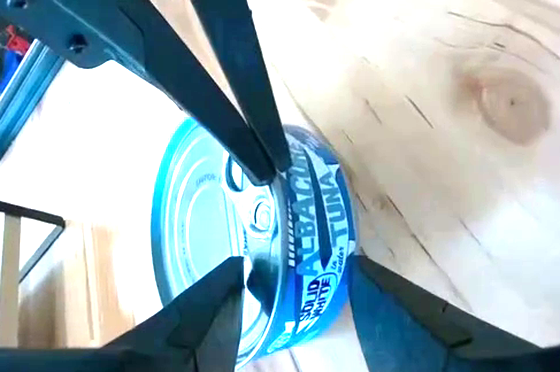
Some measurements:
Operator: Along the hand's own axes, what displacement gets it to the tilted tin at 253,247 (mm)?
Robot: Left 14 millimetres, then up 8 millimetres, then forward 3 millimetres
